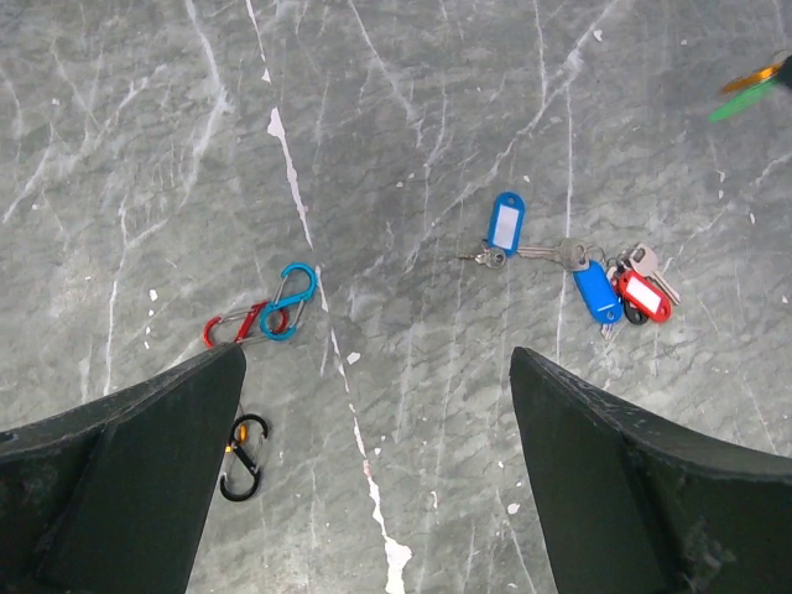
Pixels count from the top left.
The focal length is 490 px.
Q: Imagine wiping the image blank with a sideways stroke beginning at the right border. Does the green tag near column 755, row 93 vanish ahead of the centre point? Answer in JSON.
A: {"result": "yes"}
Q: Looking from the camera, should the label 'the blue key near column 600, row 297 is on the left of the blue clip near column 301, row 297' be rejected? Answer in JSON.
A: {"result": "yes"}
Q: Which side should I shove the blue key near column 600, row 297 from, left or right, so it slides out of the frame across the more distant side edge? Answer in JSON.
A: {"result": "right"}
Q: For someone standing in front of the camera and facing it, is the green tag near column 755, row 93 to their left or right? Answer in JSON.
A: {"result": "left"}
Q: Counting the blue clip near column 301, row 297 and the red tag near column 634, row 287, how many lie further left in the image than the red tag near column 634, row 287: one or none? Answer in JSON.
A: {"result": "one"}
